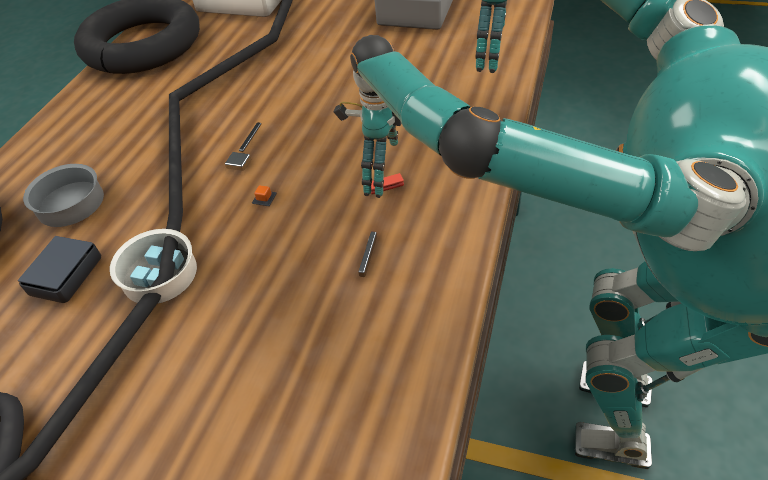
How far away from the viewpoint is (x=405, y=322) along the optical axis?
1.031m

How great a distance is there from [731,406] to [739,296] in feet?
3.073

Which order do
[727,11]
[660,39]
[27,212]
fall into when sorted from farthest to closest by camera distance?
[727,11] > [27,212] > [660,39]

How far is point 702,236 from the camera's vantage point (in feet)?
2.743

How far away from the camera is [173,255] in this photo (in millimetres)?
1133

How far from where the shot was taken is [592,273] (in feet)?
6.980

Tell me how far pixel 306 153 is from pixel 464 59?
49.4 centimetres

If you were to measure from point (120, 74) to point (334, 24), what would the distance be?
0.584 m

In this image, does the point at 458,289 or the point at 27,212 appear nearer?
the point at 458,289

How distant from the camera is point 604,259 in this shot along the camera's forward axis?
7.100 feet

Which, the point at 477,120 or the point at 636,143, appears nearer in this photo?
the point at 477,120

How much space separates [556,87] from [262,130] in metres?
1.856

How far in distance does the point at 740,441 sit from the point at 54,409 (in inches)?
66.62

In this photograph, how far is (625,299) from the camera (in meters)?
1.491

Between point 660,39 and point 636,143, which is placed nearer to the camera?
point 636,143

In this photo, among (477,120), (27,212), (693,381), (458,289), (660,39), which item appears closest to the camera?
(477,120)

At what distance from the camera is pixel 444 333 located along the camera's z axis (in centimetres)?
101.1

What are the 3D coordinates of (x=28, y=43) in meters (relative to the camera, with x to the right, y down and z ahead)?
(-2.029, -1.122, 3.533)

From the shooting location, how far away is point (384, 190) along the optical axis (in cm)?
124.4

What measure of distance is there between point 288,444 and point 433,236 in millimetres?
458

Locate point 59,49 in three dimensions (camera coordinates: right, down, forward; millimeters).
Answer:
(-1813, -1065, 3458)

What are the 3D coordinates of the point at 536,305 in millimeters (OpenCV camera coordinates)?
(507, 218, 2057)

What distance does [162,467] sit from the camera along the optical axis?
2.938ft
